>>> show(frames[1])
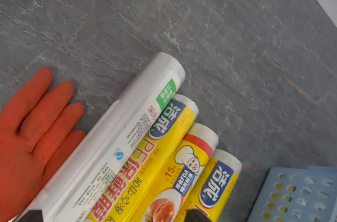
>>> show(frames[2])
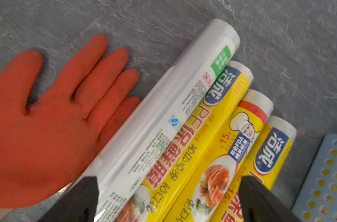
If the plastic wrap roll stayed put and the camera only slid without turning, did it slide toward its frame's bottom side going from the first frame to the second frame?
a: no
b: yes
b
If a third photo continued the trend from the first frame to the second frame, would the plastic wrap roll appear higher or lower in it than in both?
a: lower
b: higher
b
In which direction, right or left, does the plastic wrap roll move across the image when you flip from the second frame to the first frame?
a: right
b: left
b
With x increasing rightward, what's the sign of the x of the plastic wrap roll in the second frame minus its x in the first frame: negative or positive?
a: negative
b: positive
b
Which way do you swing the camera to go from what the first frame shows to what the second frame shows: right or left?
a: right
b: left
b
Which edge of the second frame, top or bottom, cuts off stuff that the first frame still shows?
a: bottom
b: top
b
